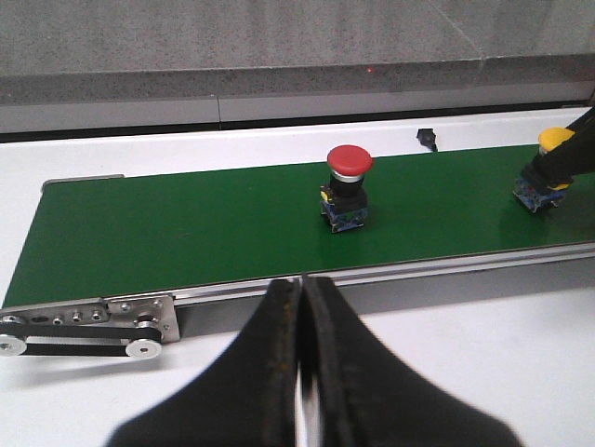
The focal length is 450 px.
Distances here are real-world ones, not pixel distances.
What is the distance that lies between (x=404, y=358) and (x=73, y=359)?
286 millimetres

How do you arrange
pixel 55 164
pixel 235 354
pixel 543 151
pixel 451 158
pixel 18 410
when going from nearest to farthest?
pixel 235 354
pixel 18 410
pixel 543 151
pixel 451 158
pixel 55 164

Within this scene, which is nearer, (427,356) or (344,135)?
(427,356)

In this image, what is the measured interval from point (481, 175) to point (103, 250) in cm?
37.7

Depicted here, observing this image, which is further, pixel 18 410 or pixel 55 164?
pixel 55 164

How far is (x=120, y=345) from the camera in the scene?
36.4cm

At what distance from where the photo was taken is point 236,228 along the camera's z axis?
1.375ft

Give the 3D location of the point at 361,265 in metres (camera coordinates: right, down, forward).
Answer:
(0.054, 0.054, 0.390)

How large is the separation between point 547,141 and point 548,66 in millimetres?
331

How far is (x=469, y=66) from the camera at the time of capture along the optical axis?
2.089 feet

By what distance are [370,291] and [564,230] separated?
0.188 metres

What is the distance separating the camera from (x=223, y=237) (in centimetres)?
41.1

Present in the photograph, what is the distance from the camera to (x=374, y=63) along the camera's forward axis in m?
0.614

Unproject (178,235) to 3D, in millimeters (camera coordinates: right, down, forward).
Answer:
(-107, 29, 411)

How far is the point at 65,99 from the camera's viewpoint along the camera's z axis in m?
0.593

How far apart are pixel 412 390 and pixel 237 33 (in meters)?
0.669

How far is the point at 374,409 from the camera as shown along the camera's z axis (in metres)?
0.062

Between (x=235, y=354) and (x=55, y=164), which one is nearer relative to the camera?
(x=235, y=354)

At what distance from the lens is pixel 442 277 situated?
0.471 m

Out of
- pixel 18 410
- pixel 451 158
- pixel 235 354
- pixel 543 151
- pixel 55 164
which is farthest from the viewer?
pixel 55 164

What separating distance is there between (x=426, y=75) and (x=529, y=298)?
331 millimetres

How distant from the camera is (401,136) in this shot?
65.6cm

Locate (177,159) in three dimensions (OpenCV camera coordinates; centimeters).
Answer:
(-16.0, -5.7, 60.3)
